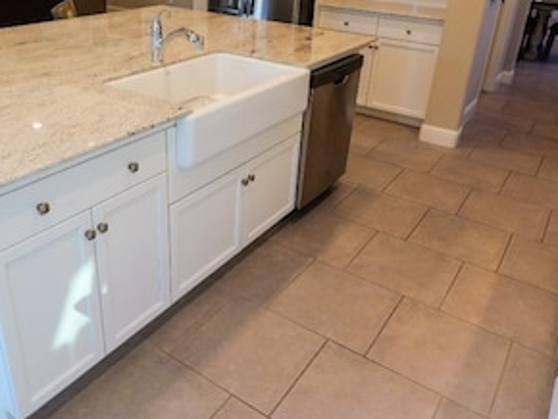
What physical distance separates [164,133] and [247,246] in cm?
97

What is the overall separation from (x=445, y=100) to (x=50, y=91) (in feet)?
9.48

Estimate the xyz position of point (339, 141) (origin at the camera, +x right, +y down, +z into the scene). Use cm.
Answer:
(32, -39, 286)

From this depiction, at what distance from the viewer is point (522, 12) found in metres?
5.33

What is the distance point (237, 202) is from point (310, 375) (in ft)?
2.42

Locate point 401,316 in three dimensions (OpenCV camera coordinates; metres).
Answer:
(0.49, 0.43, 2.23)

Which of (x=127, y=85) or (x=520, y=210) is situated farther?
(x=520, y=210)

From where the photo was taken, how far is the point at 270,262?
2478 mm

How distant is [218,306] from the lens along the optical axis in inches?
86.2

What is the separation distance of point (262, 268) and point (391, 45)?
2335 millimetres

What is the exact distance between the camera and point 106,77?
1.88m

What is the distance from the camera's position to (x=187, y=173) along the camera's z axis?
6.00 ft

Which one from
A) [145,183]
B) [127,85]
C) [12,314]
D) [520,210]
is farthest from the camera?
[520,210]

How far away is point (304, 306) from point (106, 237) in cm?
96

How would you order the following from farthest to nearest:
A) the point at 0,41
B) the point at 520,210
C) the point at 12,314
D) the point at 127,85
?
the point at 520,210 > the point at 0,41 > the point at 127,85 > the point at 12,314

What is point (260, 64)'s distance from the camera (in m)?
2.32

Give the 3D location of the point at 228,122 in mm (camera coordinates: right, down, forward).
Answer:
(-191, -322, 1829)

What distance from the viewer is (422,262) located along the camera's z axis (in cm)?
257

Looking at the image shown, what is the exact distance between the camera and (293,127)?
7.93 feet

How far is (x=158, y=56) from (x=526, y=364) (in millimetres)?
1889

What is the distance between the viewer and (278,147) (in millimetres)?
2350
